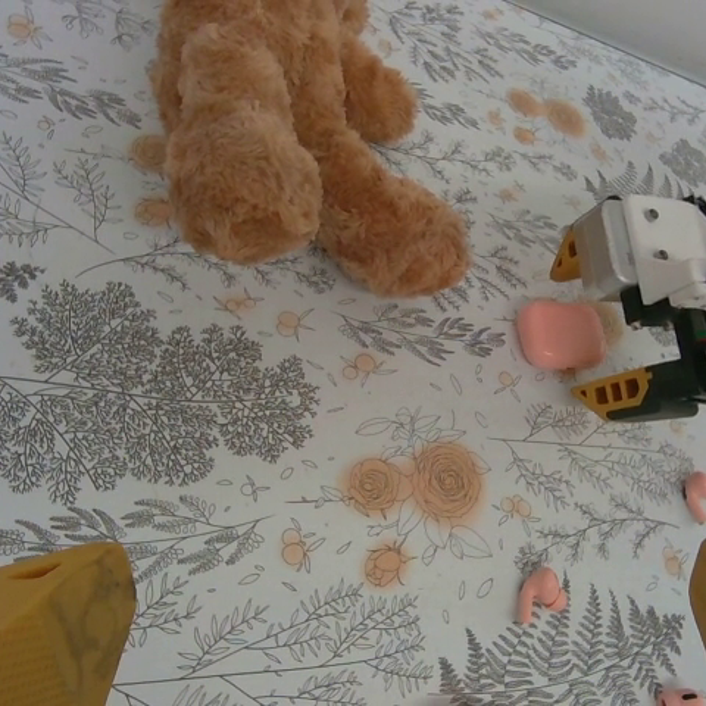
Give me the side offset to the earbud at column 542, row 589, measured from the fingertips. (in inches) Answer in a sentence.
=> Measured left/right from the fingertips, the earbud at column 542, row 589 sits 2.7 inches right.
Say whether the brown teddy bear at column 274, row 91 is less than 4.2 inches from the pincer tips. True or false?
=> false
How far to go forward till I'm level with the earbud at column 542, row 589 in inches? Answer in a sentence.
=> The remaining forward travel before the fingers are even with the earbud at column 542, row 589 is 5.8 inches.
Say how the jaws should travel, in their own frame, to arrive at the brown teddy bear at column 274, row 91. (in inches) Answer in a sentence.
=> The fingertips will meet the brown teddy bear at column 274, row 91 after a gripper-frame move of 2.4 inches left, 2.6 inches up and 8.6 inches forward.
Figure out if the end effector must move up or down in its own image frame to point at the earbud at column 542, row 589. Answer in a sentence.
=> To be aimed dead at the earbud at column 542, row 589, I should move in my camera view down.
